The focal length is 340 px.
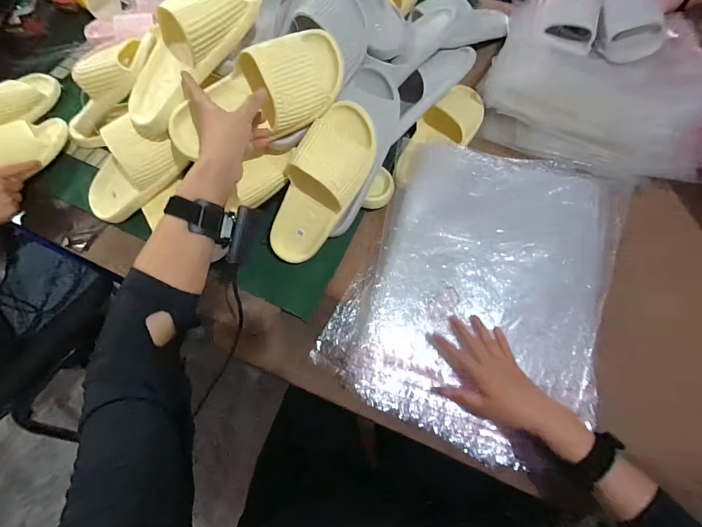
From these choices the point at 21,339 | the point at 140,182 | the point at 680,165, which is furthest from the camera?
the point at 21,339

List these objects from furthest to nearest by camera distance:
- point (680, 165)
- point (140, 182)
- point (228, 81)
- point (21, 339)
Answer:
point (21, 339), point (680, 165), point (140, 182), point (228, 81)

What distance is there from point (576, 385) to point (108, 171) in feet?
2.547

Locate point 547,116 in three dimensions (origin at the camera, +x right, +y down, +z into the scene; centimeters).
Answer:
(38.1, -28.4, 66.5)

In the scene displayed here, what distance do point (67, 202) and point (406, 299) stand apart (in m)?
0.633

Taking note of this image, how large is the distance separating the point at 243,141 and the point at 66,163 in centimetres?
46.4

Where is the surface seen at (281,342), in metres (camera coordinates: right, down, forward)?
(-0.108, 0.122, 0.533)

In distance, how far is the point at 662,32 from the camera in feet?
1.999

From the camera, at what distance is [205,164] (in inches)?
14.37

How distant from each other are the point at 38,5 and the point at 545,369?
3.976 ft

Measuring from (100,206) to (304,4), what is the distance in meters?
0.457

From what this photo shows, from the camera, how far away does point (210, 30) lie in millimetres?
416

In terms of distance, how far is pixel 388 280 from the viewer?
1.687 feet

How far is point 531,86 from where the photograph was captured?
668 mm

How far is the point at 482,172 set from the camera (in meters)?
0.573

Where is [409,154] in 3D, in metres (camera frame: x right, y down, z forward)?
(0.102, -0.189, 0.598)

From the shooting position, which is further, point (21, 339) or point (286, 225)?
point (21, 339)

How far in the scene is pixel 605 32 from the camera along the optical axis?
2.035 ft

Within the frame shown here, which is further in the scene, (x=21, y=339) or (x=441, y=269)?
(x=21, y=339)

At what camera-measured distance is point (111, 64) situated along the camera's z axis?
52.0cm

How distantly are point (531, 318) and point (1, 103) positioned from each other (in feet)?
3.213

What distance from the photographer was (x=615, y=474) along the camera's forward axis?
1.165 ft

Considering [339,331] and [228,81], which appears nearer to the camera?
[228,81]
